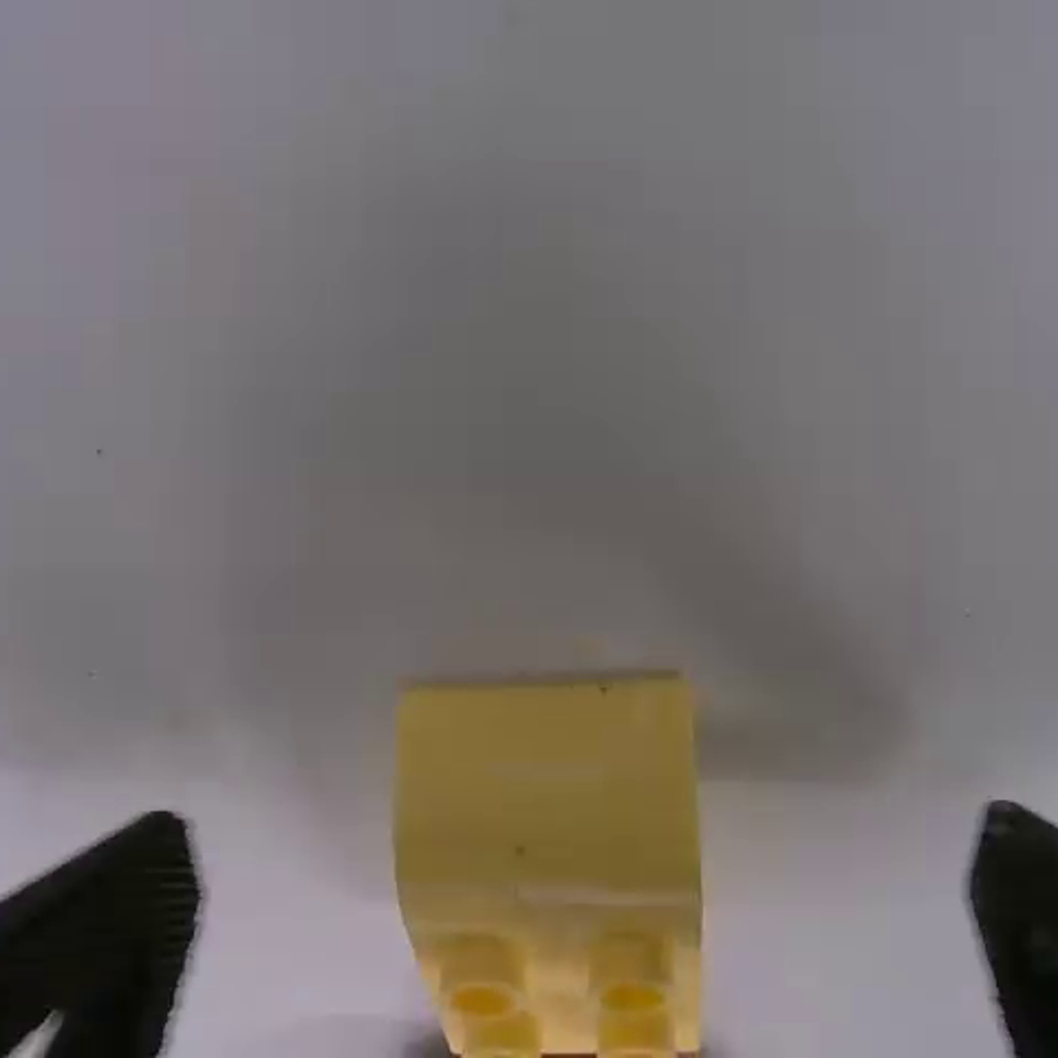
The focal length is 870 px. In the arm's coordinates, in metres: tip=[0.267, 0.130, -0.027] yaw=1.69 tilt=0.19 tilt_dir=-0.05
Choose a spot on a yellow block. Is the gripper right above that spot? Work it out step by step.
Yellow block: pixel (545, 832)
Where the gripper would land: (582, 856)
Gap right in the image: about -0.003 m
Gap up in the image: about 0.008 m
Image right, in the arm's axes = (cos(yaw), sin(yaw)) = (cos(1.69), sin(1.69)) = (-0.119, 0.993)
Image up, in the arm's axes = (-sin(yaw), cos(yaw)) = (-0.993, -0.119)
Move = gap right * image right + gap up * image up = -0.003 * (-0.119, 0.993) + 0.008 * (-0.993, -0.119) = (-0.008, -0.004) m
Target = tip + move = (0.267, 0.130) + (-0.008, -0.004) = (0.259, 0.126) m
Length of the move = sqrt((-0.008)^2 + (-0.004)^2) = 0.009 m
Lined up (within 0.02 m)? 0.009 < 0.02, so yes
